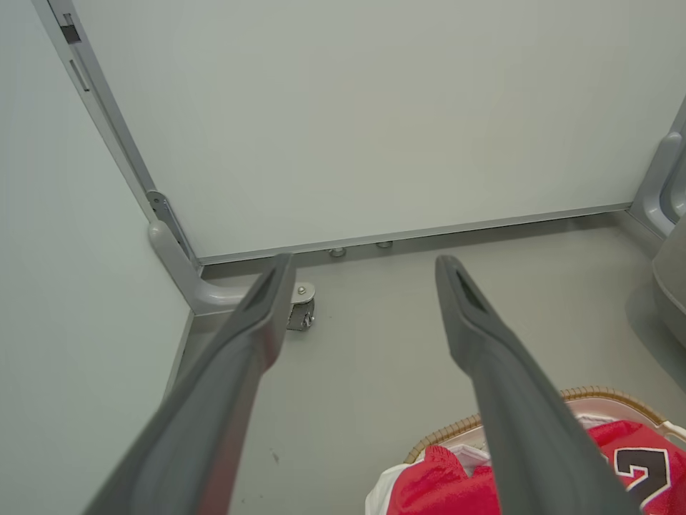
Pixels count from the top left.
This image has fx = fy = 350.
- What's the as-the-crow-flies distance from the clothing @ (640, 471) to the basket @ (601, 397)? (Unit: centimeters) Just the number.
= 7.8
- What's the as-the-crow-flies distance from the surface at (31, 143) to the surface at (669, 337)? (Unit: centimeters) Just the number.
= 91.2
- What's the as-the-crow-flies distance from the surface at (680, 385) to the surface at (474, 166)? (Unit: centimeters) Just the number.
= 47.4
- What's the as-the-crow-flies distance from the surface at (143, 181) to the surface at (414, 77)? (Unit: centimeters) Just the number.
= 46.1
- Need the farther of the basket @ (601, 397) and the clothing @ (640, 471) from the camera.
= basket
- Depth of the surface at (680, 385) from the viewer? (Unit: centimeters) Just the number.
= 50.5
- Can you tell how far the surface at (474, 166) is from the camera? (Unit: centimeters) Just the number.
= 62.8
- depth check: the surface at (31, 143) beyond the surface at (414, 77)?
= No
